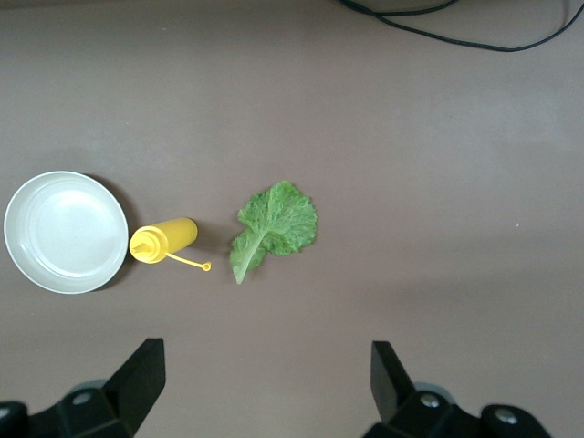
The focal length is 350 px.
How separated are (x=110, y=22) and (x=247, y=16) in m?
0.21

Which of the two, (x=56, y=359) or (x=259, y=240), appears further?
(x=56, y=359)

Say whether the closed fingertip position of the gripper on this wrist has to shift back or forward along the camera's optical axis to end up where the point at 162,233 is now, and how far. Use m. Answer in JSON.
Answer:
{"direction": "forward", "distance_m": 0.283}

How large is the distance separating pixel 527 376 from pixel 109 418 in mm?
708

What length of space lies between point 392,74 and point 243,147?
261mm

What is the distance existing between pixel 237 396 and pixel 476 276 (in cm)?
45.5

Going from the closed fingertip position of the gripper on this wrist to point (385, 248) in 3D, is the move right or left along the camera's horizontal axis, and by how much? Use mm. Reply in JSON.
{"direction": "right", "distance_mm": 160}

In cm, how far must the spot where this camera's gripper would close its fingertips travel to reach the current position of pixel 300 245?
40.7

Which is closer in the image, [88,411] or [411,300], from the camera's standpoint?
[88,411]

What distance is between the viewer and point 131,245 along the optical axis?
16.80 inches

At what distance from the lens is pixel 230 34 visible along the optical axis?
54.4cm

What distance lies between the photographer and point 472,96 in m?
0.55

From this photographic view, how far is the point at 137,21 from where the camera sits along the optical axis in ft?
1.78

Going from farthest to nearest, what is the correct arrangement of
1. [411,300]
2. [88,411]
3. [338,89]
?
1. [411,300]
2. [338,89]
3. [88,411]

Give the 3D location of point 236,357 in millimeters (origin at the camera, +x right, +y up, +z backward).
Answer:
(-99, -234, -604)

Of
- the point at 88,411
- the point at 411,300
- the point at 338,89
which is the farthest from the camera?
the point at 411,300

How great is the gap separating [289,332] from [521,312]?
391 mm

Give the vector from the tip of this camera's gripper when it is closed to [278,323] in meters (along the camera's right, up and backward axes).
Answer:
(-0.016, -0.114, -0.432)

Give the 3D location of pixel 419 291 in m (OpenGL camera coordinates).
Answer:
(0.208, -0.118, -0.586)

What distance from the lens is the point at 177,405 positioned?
615 millimetres

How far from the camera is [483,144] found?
0.56 m

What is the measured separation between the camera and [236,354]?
0.60 meters

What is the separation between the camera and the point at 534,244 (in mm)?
575

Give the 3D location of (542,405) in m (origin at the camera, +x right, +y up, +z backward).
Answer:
(0.429, -0.320, -0.606)

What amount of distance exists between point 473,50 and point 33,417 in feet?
2.13

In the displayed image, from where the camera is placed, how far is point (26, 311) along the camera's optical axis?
599mm

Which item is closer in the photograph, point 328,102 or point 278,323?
point 328,102
